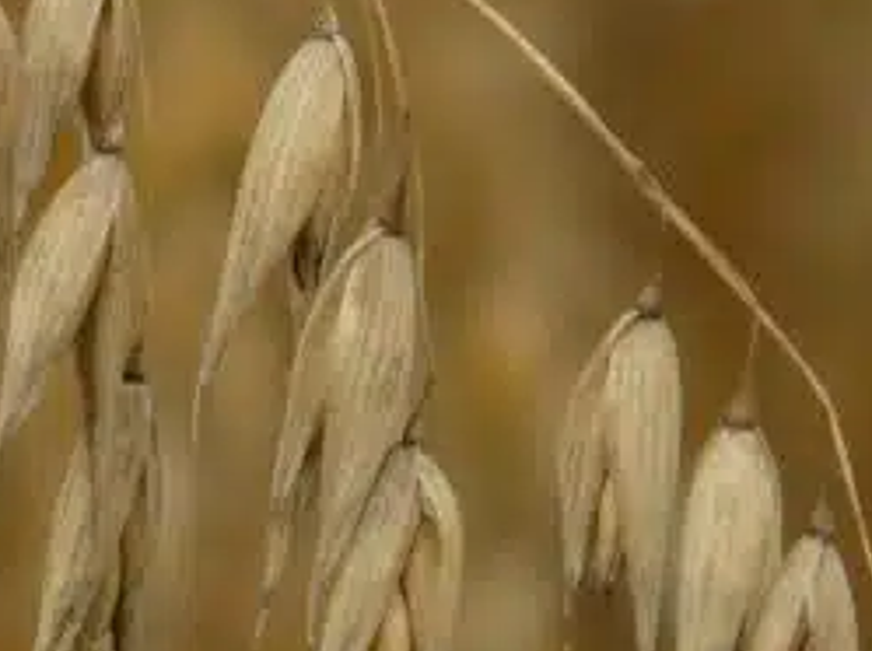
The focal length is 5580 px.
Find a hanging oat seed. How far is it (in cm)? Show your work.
Pixel: (288, 183)
Endpoints: (194, 428), (341, 33)
Size in the image = √((341 − 194)² + (428 − 33)²) = 421 px
Physical size ≈ 2.3 cm
Distance from the camera = focal length × physical size / size in the image = 5580 × 2.3 / 421 = 30.5 cm
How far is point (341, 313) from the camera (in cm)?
30.3
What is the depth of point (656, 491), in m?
0.311
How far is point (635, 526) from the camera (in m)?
0.310
